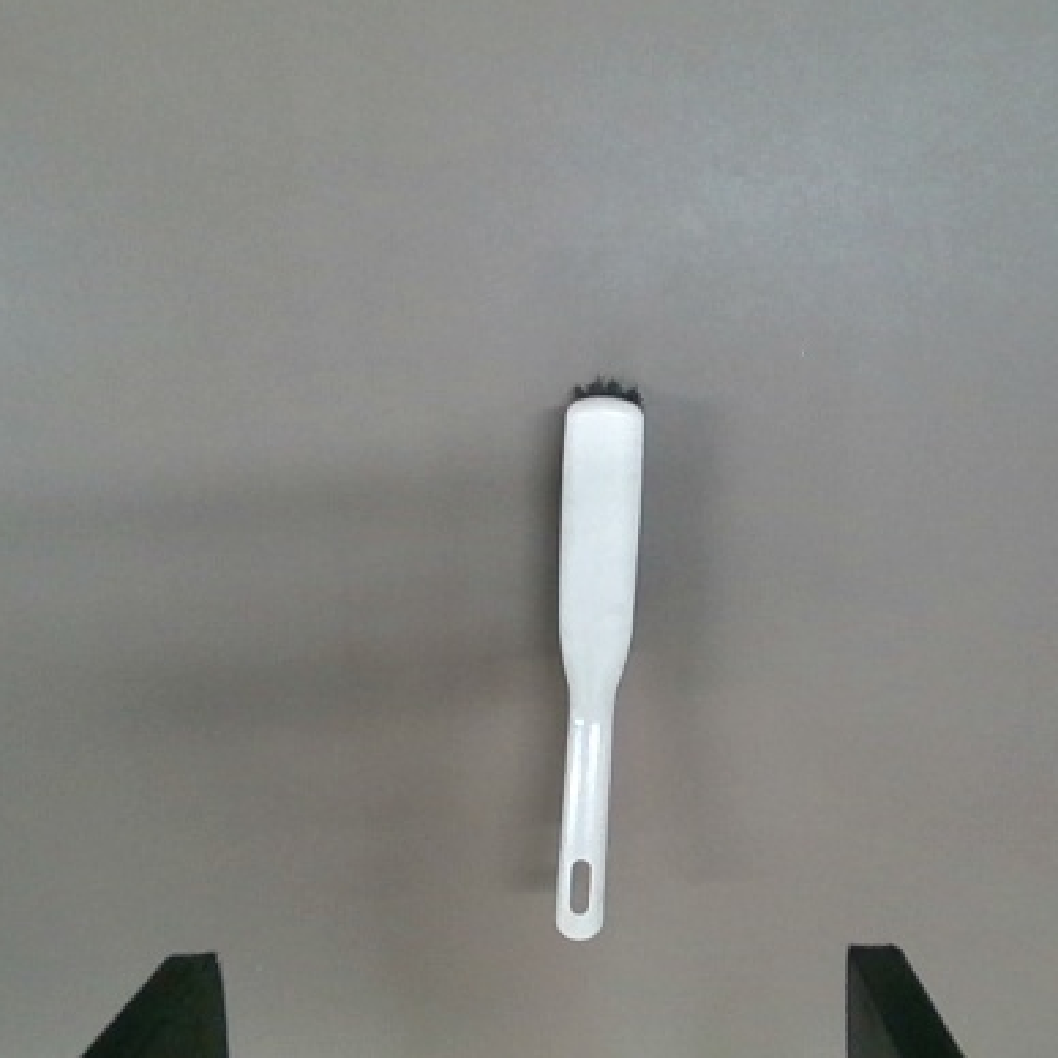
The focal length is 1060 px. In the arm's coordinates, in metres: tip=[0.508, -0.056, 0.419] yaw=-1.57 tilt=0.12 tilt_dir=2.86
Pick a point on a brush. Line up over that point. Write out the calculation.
Brush: pixel (593, 620)
Going straight down, the gripper lands at: (603, 527)
Gap right in the image ≈ -0.006 m
Gap up in the image ≈ -0.049 m
Image right, in the arm's axes = (cos(yaw), sin(yaw)) = (cos(-1.57), sin(-1.57)) = (0.001, -1.000)
Image up, in the arm's axes = (-sin(yaw), cos(yaw)) = (1.000, 0.001)
Move = gap right × image right + gap up × image up = -0.006 × (0.001, -1.000) + (-0.049) × (1.000, 0.001) = (-0.049, 0.006) m
Goal = tip + move = (0.508, -0.056) + (-0.049, 0.006) = (0.459, -0.050) m
Length of the move = √((-0.049)² + 0.006²) = 0.049 m
Lined up before the move (within 0.02 m)? 0.049 ≥ 0.02, so no
